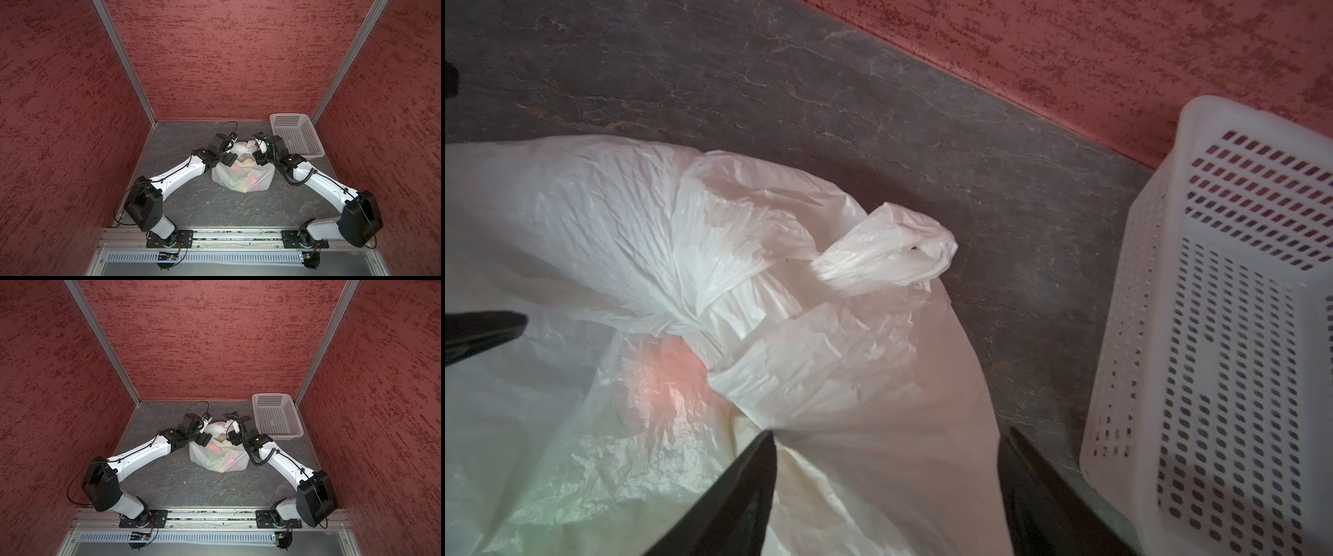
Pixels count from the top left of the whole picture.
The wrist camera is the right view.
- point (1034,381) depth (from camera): 28 centimeters.
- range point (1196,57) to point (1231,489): 36 centimeters.
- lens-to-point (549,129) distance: 31 centimeters.
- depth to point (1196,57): 31 centimeters.
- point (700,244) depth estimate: 13 centimeters.
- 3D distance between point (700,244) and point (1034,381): 28 centimeters.
